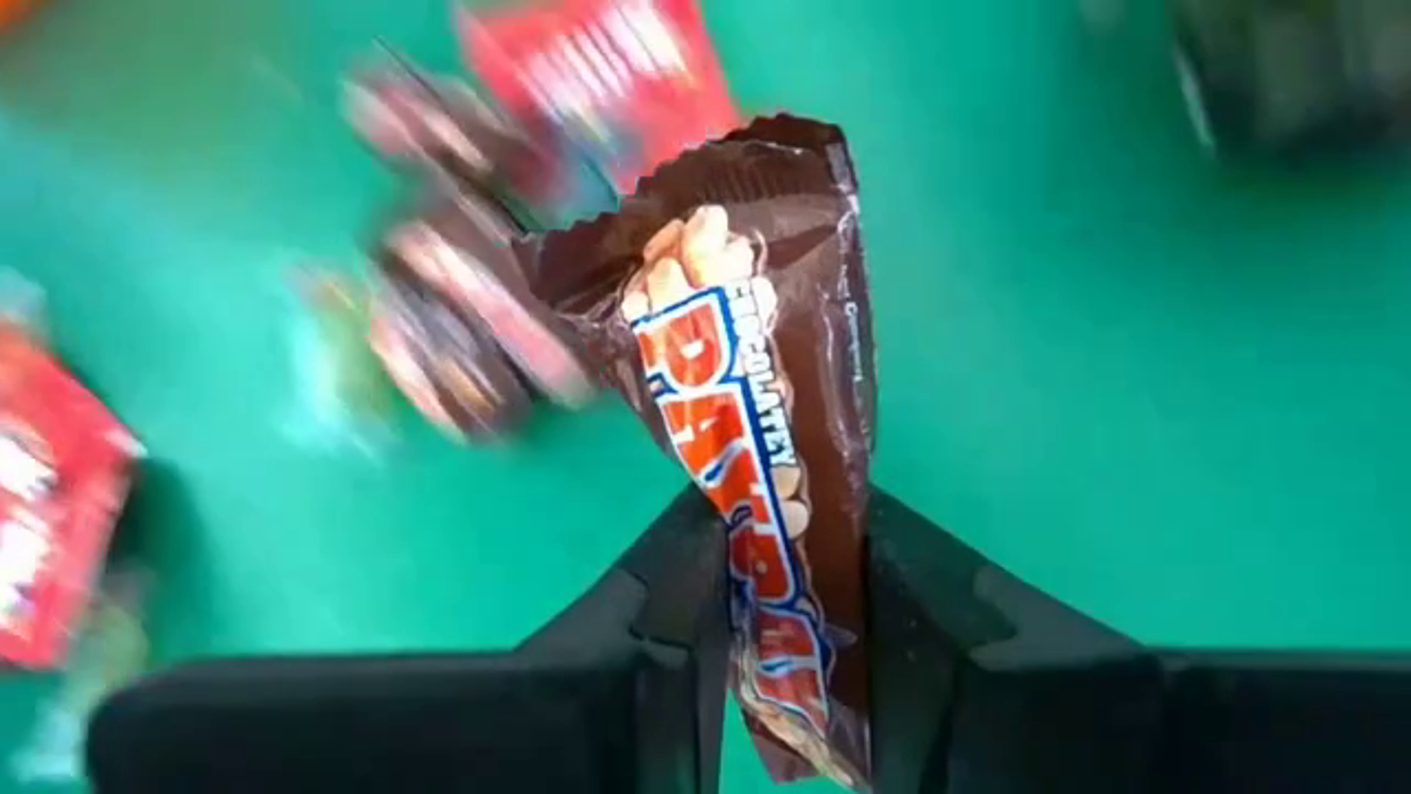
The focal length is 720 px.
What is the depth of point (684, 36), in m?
0.253
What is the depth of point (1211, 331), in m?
0.198
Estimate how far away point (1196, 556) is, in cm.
19.0
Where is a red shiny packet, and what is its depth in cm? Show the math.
Position in the image: (596, 65)
Edges: (502, 104), (724, 83)
Span in the image = √((724 − 502)² + (104 − 83)²) = 223 px
Real span ≈ 8.3 cm
Depth = focal length × real span / span in the image = 720 × 8.3 / 223 = 26.8 cm
